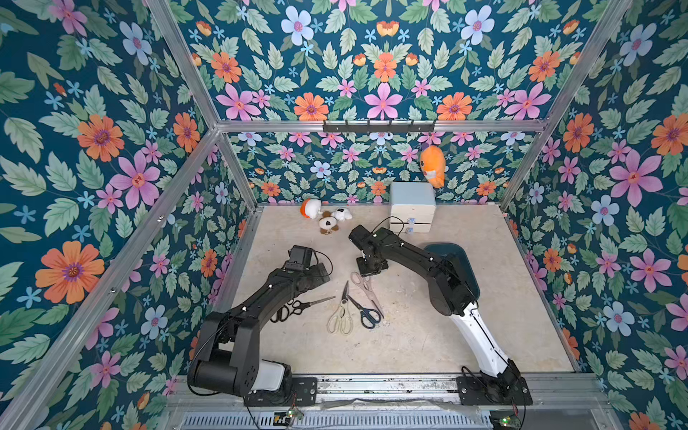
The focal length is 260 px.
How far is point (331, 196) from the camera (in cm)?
124.2
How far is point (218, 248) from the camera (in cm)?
101.2
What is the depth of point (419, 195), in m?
1.035
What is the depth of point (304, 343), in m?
0.847
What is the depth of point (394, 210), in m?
1.028
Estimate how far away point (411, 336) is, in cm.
85.5
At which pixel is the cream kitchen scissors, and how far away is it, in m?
(342, 321), 0.878 m
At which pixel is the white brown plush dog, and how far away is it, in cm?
(328, 223), 111.3 cm
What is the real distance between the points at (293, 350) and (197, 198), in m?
0.598
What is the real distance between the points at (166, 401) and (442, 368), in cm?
80.2
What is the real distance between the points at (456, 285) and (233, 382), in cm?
49.8
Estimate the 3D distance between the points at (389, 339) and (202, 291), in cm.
66.3
